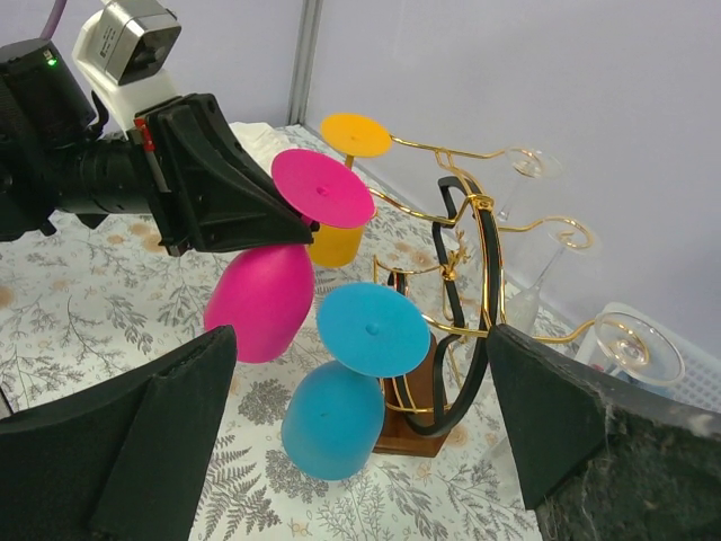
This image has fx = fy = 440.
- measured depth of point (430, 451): 0.510 metres
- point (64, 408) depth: 0.078 metres
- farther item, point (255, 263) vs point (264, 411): Point (264, 411)
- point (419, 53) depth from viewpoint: 0.796 metres
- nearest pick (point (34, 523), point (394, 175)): Point (34, 523)
